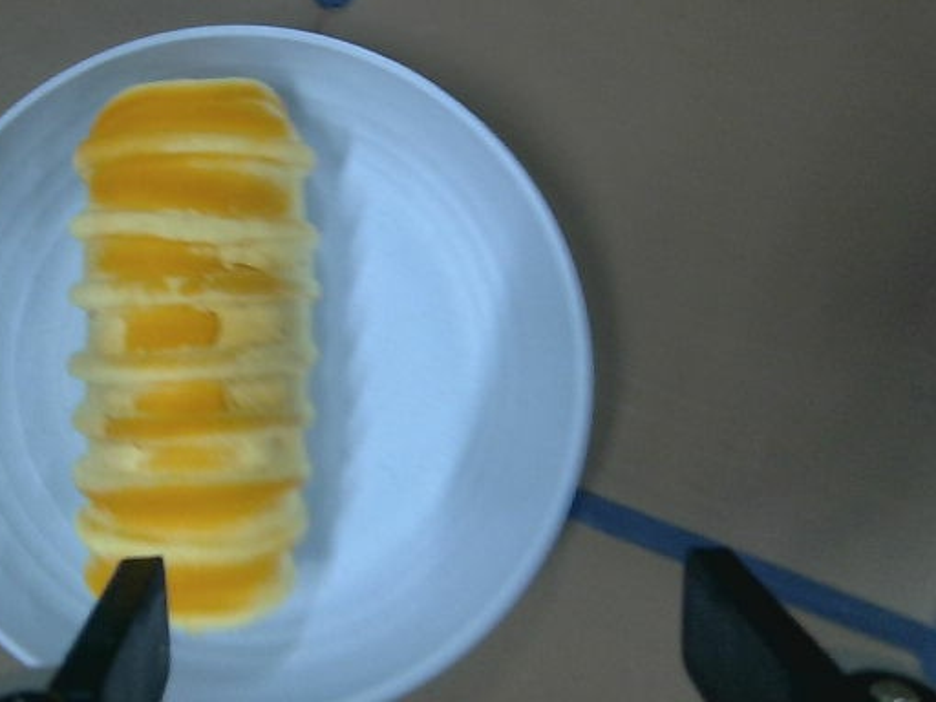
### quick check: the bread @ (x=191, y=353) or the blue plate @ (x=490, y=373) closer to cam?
The bread is closer to the camera.

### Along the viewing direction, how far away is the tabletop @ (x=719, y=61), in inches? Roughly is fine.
10 inches or so.

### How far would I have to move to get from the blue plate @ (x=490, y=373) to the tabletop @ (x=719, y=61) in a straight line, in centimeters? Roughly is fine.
It comes to 11 centimeters.

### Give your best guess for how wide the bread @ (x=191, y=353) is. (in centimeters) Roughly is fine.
Approximately 6 centimeters.

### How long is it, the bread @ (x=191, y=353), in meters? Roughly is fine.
About 0.14 meters, I think.

